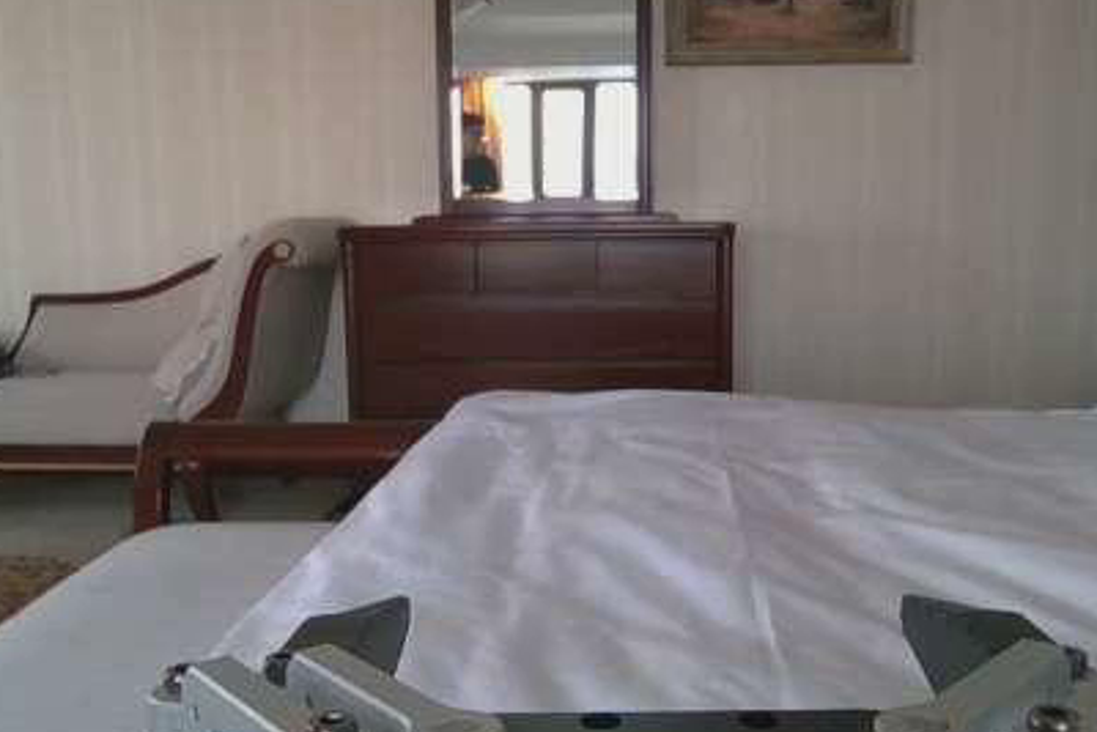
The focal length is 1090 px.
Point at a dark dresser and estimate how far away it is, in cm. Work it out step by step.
Location: (536, 313)
Edge pixels: (347, 321), (730, 305)
Apparent span = √((730 - 347)² + (321 - 305)²) = 383 px
Actual span ≈ 111.8 cm
Distance from the camera = focal length · actual span / apparent span = 1090 · 111.8 / 383 = 318.2 cm
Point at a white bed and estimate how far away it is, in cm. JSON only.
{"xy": [868, 522], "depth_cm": 104.7}
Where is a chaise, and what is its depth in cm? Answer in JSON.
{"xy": [47, 398], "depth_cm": 307.0}
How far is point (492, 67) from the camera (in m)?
3.472
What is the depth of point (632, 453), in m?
1.322
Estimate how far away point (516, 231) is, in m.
3.124
